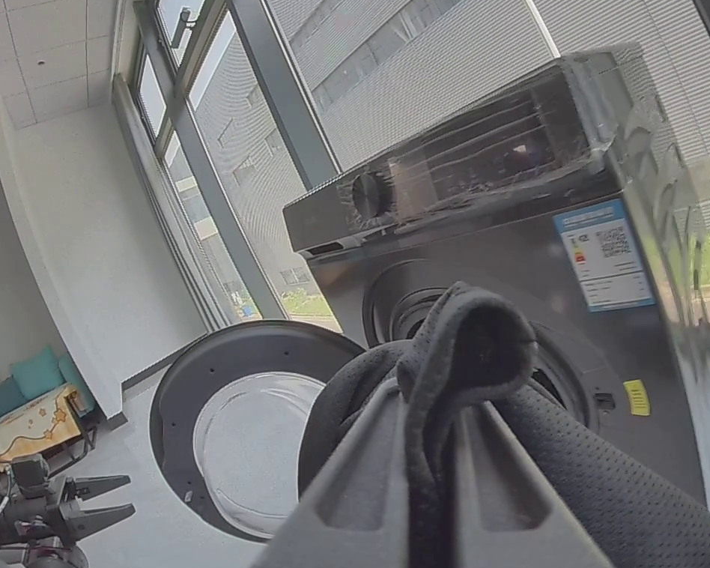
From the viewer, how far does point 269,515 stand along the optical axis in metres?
0.67

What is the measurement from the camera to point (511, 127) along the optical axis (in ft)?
1.00

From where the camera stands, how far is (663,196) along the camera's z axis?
329 millimetres

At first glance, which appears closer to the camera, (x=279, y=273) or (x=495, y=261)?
(x=495, y=261)

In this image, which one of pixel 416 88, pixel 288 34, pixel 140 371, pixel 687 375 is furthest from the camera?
pixel 140 371

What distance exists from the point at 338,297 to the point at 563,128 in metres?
0.52

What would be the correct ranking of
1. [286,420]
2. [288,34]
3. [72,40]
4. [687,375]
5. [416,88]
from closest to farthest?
[687,375]
[286,420]
[416,88]
[288,34]
[72,40]

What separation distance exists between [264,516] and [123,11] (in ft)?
11.39

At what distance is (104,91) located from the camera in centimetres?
351.8

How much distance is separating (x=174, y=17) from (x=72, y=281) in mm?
2627

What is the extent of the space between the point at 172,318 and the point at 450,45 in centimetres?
376.6

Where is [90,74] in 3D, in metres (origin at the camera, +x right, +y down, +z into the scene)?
(-2.655, -1.805, 3.074)

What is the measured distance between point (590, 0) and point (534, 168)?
0.70 m

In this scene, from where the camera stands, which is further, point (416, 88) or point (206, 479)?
point (416, 88)

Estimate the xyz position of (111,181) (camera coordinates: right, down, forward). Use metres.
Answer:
(-2.577, -0.916, 3.713)

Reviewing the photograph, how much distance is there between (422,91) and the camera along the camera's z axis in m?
1.10

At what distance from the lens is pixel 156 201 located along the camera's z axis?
369.1cm

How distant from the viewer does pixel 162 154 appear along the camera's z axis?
358.4 cm

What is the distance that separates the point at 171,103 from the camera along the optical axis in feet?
8.72

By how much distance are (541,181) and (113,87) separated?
4627mm

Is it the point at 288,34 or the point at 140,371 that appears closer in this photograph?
the point at 288,34

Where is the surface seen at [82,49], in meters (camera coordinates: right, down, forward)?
(-2.464, -1.810, 2.651)

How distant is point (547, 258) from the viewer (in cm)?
35.2
